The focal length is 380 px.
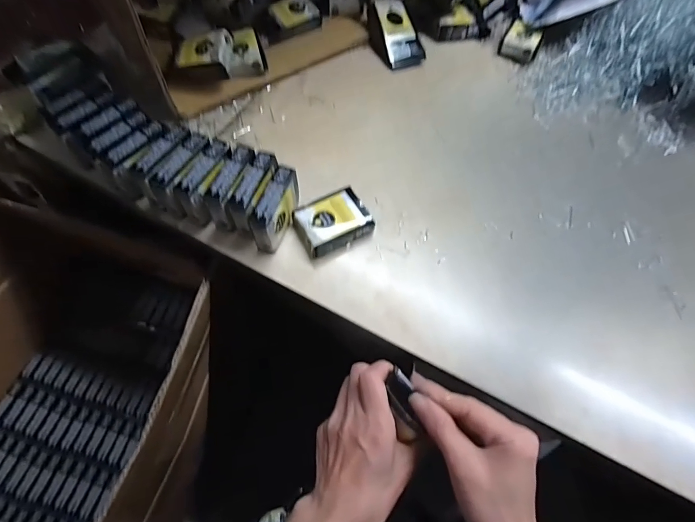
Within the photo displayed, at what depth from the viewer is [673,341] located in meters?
0.39

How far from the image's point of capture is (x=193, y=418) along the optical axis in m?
0.50

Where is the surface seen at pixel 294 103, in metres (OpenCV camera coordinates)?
(-0.069, -0.204, 0.493)

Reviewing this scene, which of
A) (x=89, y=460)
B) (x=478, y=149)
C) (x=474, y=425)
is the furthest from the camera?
(x=89, y=460)

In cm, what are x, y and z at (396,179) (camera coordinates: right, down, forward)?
(5.8, -9.8, 45.7)

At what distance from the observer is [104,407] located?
2.061 feet

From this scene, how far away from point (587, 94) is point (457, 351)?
0.44m

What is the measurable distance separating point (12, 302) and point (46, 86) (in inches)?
14.75

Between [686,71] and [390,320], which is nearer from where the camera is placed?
[390,320]

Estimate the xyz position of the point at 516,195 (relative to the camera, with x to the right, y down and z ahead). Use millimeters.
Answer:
(205, -79, 460)

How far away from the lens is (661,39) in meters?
0.51

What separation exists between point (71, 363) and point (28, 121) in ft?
1.35

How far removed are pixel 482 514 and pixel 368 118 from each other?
43.6cm

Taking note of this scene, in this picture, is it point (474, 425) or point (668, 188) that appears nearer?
point (474, 425)

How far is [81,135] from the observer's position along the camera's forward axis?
37.4 cm

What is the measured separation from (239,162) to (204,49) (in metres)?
0.19

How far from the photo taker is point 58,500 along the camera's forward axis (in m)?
0.57

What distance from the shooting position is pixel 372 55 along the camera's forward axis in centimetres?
54.4

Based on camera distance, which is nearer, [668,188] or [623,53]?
[668,188]

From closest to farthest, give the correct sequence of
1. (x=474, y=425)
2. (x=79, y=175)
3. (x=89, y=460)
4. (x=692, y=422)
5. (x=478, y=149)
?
(x=474, y=425) → (x=692, y=422) → (x=79, y=175) → (x=478, y=149) → (x=89, y=460)

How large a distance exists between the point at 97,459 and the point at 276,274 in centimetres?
48.3

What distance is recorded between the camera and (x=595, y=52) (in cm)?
56.0

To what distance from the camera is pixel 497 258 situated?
1.381 feet
